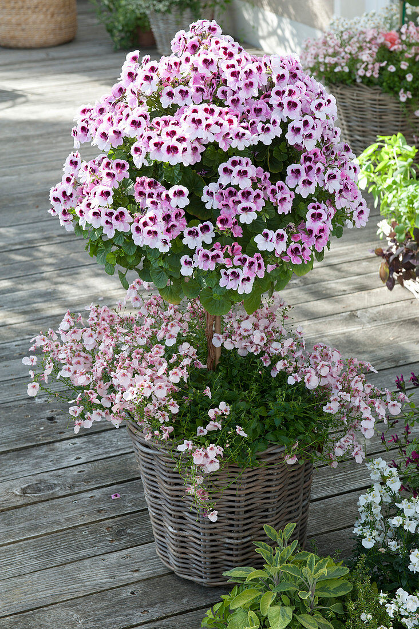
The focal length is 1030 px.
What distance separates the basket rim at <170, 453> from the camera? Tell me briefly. Close to 1.75m.
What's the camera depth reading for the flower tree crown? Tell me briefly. Around 1.64m.
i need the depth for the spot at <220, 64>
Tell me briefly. 1.62m or so.
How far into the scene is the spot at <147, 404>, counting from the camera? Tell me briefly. Estimated at 1.78m.
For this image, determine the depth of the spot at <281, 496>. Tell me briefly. About 1.82m from the camera.
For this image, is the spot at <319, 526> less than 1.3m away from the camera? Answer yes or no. No.
